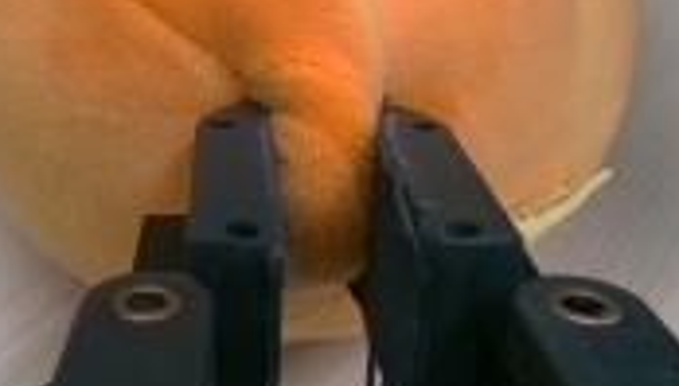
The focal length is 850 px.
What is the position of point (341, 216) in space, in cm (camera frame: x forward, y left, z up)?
(9.3, 0.0, -0.2)

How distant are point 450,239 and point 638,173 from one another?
16.2 centimetres

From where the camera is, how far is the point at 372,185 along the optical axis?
3.63 inches

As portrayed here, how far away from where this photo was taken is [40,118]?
9.4cm

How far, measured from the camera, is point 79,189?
98 millimetres

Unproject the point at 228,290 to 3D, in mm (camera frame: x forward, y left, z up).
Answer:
(74, 10, -8)

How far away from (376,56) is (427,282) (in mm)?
28

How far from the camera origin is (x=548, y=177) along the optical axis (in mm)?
126

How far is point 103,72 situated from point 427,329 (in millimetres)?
44

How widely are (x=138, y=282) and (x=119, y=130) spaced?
0.027m

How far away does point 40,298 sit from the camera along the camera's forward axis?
0.162 m

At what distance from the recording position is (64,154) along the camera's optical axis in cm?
9.6

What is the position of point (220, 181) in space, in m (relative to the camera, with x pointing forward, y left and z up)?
(0.080, 0.011, 0.001)

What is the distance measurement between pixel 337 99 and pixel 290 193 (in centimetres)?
1.1

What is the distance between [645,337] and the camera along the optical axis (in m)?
0.071

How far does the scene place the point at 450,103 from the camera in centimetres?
10.1

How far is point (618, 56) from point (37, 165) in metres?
0.086

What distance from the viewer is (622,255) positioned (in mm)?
207
